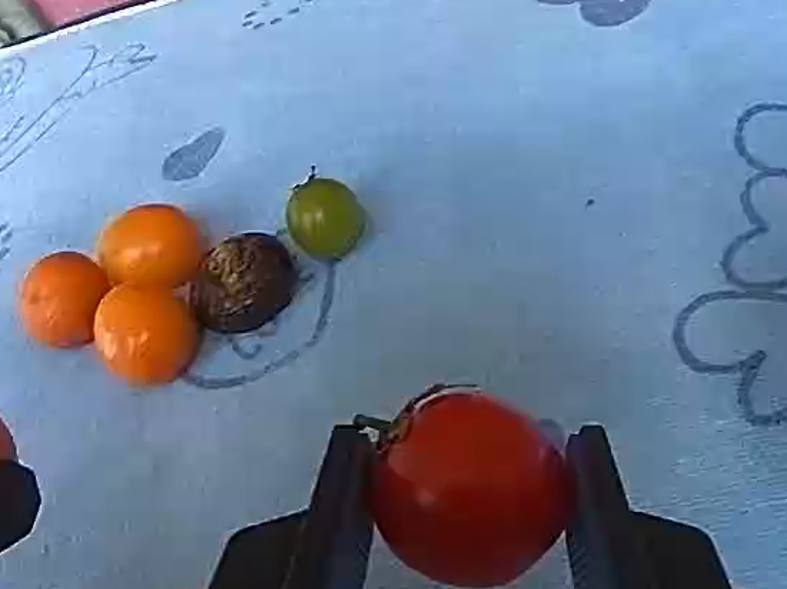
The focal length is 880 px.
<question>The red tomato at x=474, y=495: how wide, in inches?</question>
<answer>I'd say 1.0 inches.</answer>
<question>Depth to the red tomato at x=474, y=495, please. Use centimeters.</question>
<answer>10.8 centimeters or so.</answer>
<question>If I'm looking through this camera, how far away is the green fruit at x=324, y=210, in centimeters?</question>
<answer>Estimated at 32.3 centimeters.</answer>
